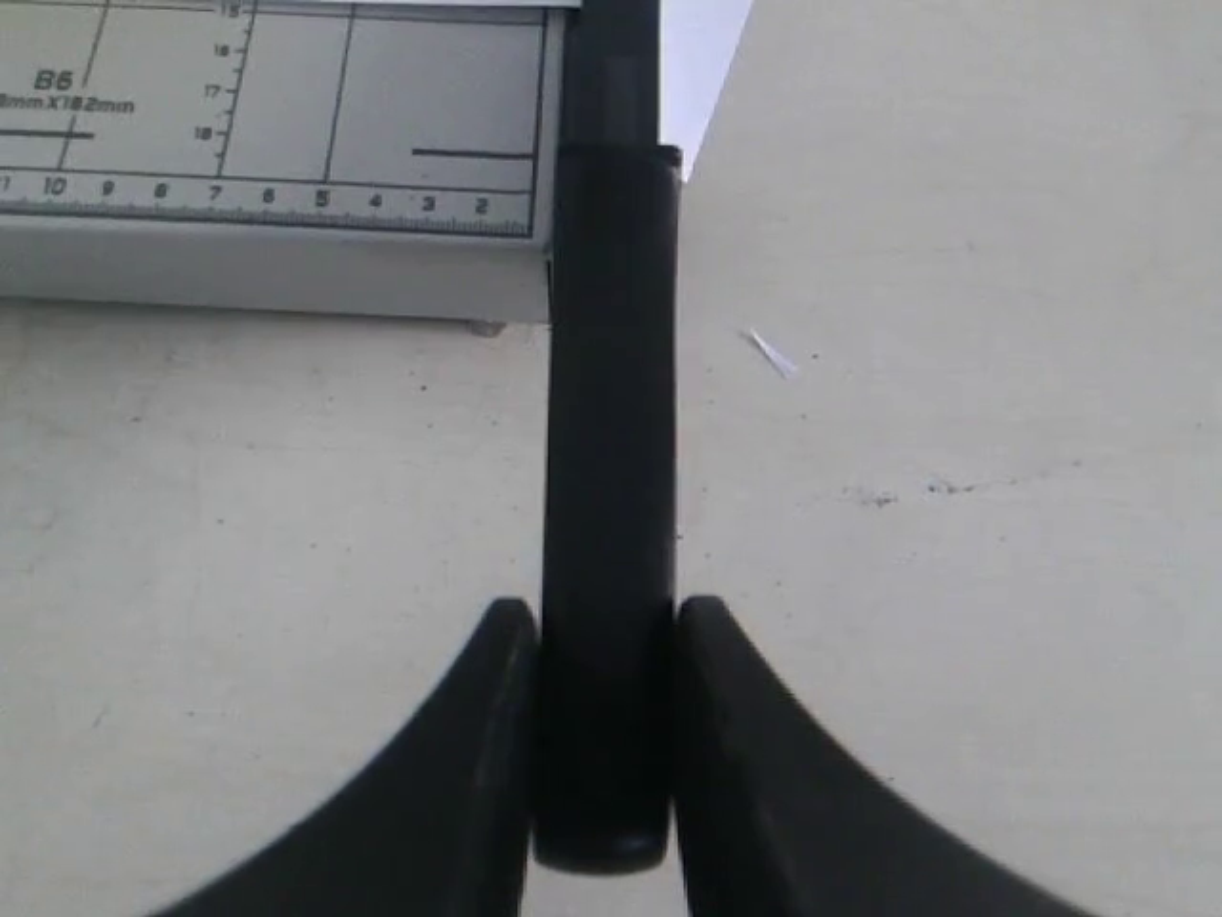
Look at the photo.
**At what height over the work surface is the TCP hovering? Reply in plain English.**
To bring its tips level with the work surface, the hand must descend 7.2 cm.

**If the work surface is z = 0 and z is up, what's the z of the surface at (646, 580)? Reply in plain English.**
Measured up from the work surface, the surface at (646, 580) is at 8.8 cm.

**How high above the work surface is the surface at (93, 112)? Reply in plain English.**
Measured up from the work surface, the surface at (93, 112) is at 3.7 cm.

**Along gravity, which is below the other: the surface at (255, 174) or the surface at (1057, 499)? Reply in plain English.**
Of the surface at (255, 174) and the surface at (1057, 499), the surface at (1057, 499) is lower.

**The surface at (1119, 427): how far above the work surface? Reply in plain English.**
Measured up from the work surface, the surface at (1119, 427) is at 0.0 cm.

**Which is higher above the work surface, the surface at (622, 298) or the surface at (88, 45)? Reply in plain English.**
Of the surface at (622, 298) and the surface at (88, 45), the surface at (622, 298) is higher.

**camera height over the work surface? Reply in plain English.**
The camera is 19.6 cm above the work surface.

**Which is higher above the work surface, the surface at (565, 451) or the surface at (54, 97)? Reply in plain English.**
Of the surface at (565, 451) and the surface at (54, 97), the surface at (565, 451) is higher.

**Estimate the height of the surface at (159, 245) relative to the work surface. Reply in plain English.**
Relative to the work surface, the height of the surface at (159, 245) is 3.2 cm.

